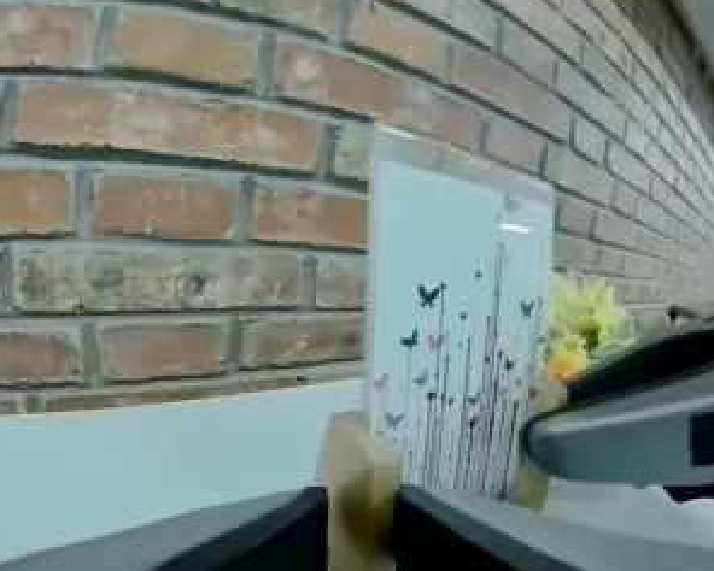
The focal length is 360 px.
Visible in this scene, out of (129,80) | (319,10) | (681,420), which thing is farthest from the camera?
(319,10)

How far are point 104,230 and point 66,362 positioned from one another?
11.1 centimetres

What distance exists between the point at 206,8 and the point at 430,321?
283 mm

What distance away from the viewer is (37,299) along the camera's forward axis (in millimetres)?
223

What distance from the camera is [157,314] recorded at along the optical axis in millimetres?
272

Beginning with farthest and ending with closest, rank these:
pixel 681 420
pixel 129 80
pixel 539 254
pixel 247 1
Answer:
pixel 247 1, pixel 129 80, pixel 539 254, pixel 681 420

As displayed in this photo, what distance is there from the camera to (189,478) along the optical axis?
0.135m

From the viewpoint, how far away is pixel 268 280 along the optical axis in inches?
12.26

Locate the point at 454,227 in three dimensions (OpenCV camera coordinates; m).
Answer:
(0.030, -0.018, 0.109)

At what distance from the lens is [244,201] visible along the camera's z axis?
28.4cm

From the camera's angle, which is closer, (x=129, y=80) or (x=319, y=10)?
(x=129, y=80)

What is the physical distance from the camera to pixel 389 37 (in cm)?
30.1

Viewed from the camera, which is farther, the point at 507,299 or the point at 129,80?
the point at 129,80

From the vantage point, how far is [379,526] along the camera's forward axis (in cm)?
10.1

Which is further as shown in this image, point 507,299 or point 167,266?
point 167,266

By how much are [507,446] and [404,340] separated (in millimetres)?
76

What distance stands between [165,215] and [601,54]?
2.111ft

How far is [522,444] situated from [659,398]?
5.8 cm

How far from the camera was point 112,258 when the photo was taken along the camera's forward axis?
0.245m

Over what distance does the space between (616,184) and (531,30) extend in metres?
0.339

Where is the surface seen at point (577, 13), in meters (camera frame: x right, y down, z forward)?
(0.311, -0.398, 0.409)

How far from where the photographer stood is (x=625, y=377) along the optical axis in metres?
0.144

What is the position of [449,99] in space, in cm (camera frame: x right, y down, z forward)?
(9.4, -19.3, 35.0)
